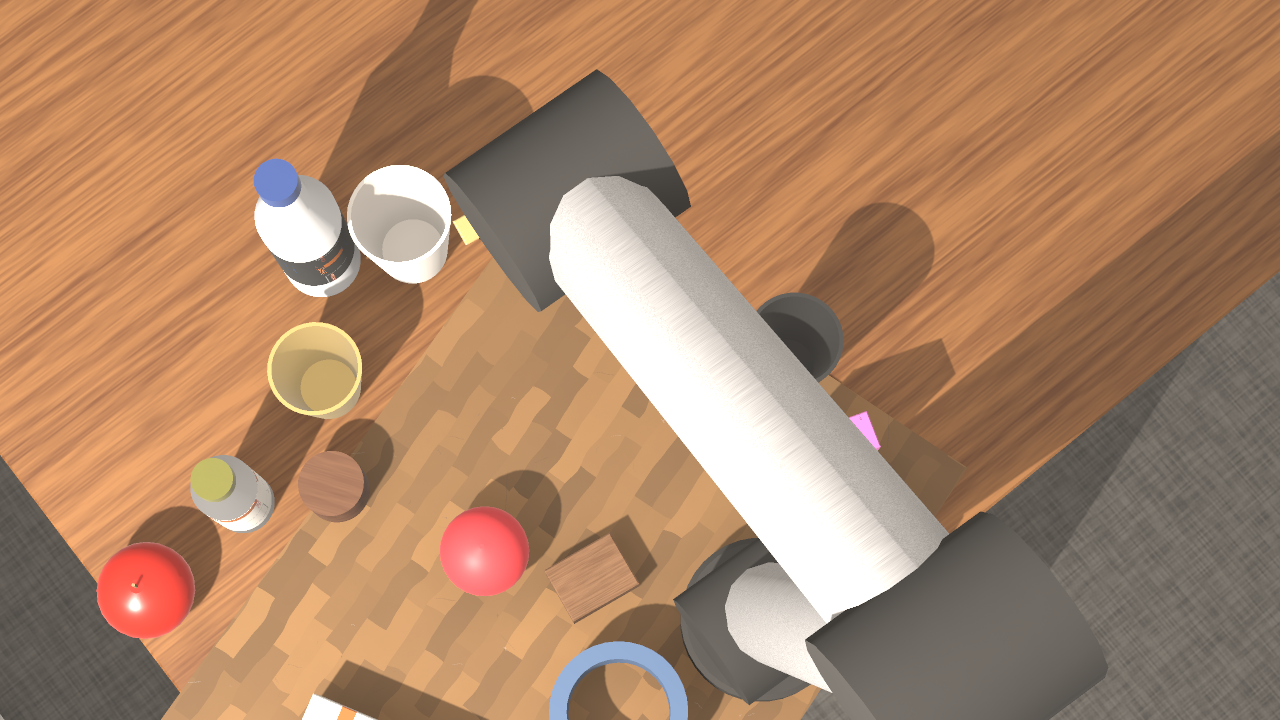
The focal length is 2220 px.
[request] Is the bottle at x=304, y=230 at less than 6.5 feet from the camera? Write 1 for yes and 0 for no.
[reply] 1
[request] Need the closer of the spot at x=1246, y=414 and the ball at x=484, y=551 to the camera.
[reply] the ball at x=484, y=551
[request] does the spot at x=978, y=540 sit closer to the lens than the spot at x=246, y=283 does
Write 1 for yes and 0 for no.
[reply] 1
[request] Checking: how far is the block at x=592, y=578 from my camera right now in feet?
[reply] 5 feet
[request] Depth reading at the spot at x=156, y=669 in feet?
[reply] 8 feet
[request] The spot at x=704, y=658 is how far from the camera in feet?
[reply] 5 feet
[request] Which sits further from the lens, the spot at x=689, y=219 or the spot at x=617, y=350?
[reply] the spot at x=689, y=219
